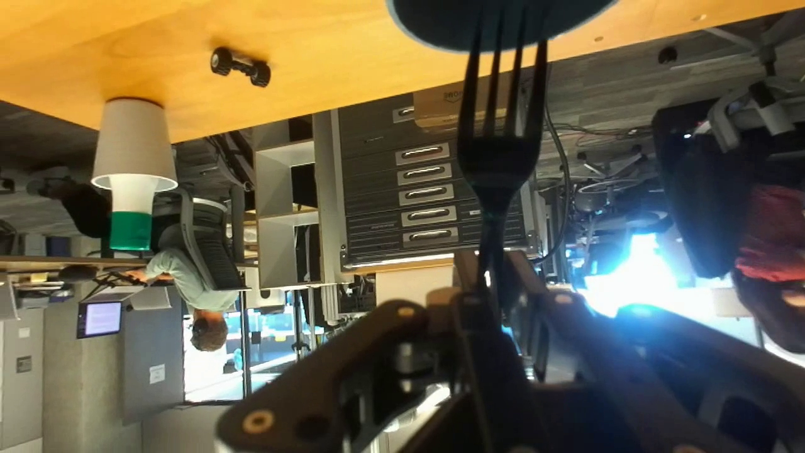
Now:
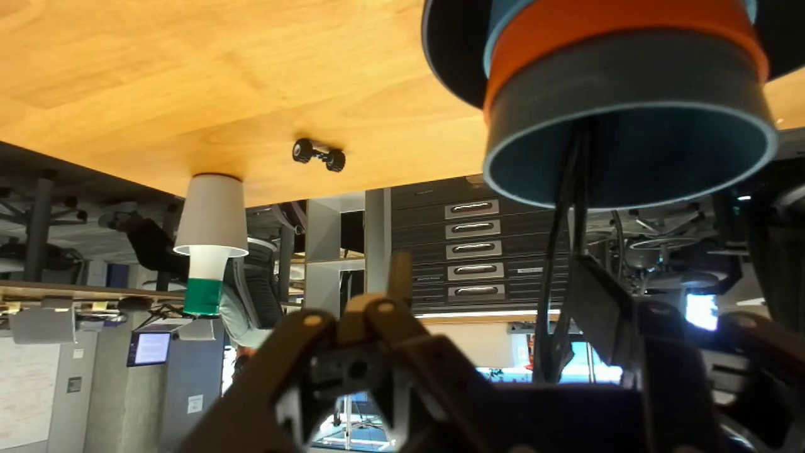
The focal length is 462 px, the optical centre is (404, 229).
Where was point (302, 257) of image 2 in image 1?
[254, 216]
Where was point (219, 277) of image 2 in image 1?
[146, 210]
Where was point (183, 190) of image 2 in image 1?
[97, 120]
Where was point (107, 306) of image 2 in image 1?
[47, 277]
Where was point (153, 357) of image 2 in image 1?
[105, 327]
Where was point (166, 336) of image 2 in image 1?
[117, 305]
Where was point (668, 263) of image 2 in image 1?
[614, 205]
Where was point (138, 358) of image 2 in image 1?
[89, 330]
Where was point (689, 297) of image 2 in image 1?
[633, 236]
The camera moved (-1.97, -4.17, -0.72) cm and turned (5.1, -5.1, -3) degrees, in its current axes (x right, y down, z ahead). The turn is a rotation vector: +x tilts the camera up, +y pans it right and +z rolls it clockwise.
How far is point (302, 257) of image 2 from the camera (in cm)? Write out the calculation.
Match in image 1: (254, 216)
Lens distortion: small
Corrected for the turn = (254, 216) rotated by (-5.1, 5.1, 3) degrees = (298, 250)
Disparity in y = 250 − 257 = -7 px, too small to triangulate
Depth ≈ 324.6 cm
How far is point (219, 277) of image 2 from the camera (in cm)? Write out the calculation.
Match in image 1: (146, 210)
Lens distortion: small
Corrected for the turn = (146, 210) rotated by (-5.1, 5.1, 3) degrees = (198, 239)
Disparity in y = 239 − 277 = -38 px
Pixels from centre = 239 − 229 = 10 px
Depth = (focal length × move down − pixels from centre × move ahead) ÷ disparity = (462 × (-4.17) − 10 × (-0.72)) ÷ (-38) = (-1926.54 − (-7.2)) ÷ (-38) = -1919.34 ÷ (-38) = 50.5 cm
